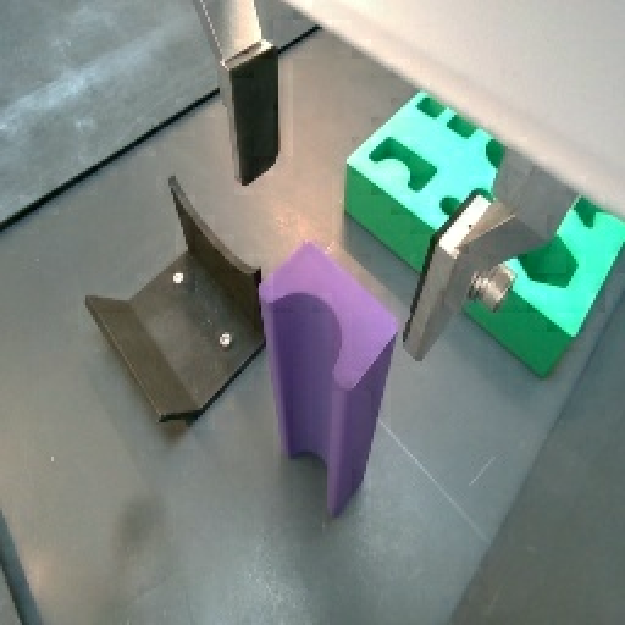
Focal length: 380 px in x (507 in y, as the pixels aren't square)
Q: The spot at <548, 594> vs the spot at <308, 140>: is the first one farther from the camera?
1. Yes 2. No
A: 2
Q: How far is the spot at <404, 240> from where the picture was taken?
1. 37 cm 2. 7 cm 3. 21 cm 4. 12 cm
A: 1
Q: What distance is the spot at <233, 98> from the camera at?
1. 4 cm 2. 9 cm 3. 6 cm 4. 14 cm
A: 4
